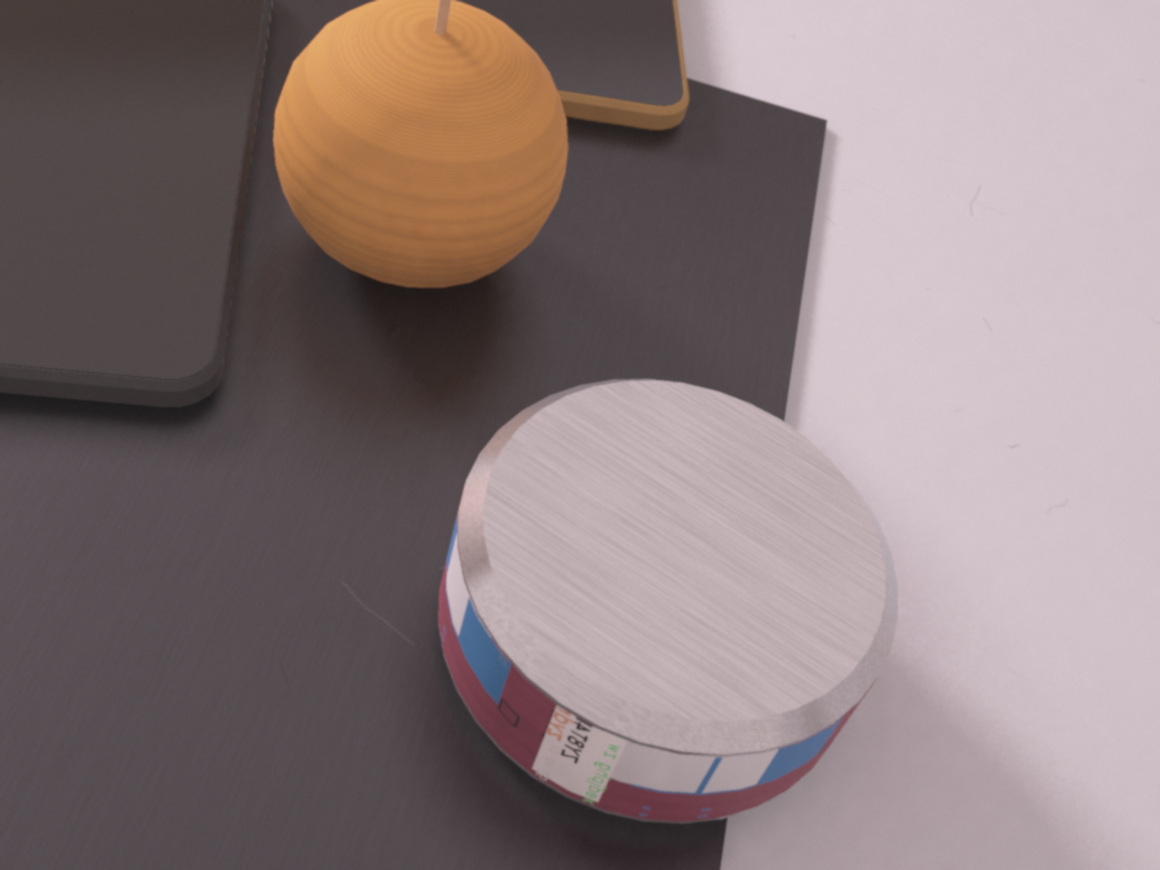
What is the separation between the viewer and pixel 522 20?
16.18 inches

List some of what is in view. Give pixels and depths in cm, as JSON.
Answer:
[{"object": "can", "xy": [663, 599], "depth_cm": 25.9}]

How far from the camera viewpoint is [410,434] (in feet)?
1.04

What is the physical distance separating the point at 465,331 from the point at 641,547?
0.10m

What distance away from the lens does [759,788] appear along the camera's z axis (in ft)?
0.86

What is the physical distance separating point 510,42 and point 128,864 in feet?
0.61

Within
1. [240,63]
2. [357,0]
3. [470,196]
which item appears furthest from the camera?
[357,0]

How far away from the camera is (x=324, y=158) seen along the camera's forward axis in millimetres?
305

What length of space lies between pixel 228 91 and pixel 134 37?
0.03 m

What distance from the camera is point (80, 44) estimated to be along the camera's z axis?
14.35 inches

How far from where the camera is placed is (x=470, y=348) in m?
0.34

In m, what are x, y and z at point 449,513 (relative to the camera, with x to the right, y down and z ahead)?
(-0.027, 0.017, 0.305)

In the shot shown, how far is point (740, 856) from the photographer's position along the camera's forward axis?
0.27 m

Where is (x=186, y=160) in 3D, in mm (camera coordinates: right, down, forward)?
(-94, -65, 345)

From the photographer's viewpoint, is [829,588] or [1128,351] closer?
[829,588]

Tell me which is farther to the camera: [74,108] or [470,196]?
[74,108]

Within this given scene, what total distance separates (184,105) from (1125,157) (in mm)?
282

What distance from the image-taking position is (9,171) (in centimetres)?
33.1
